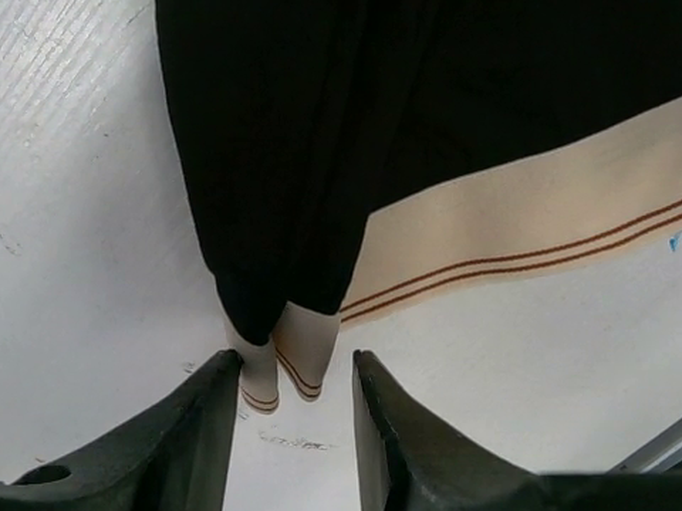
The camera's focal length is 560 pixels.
Is the gap between the camera and the white table at (6, 134) smaller than 63 mm? True or false?
=> false
Next: the black brief at (432, 63) or the point at (41, 462), which is closer to the camera? Answer in a sentence.
=> Of the black brief at (432, 63) and the point at (41, 462), nearest the camera position is the black brief at (432, 63).
Please determine how far apart the black brief at (432, 63) and the white table at (6, 134) are. I need it in millimeters. Answer in a sentence.
=> The white table at (6, 134) lies at a distance from the black brief at (432, 63) of about 100 mm.
distance from camera to the point at (540, 154)? I need it in millimeters. Answer in a sentence.
=> The z-distance from the camera to the point at (540, 154) is 137 mm.
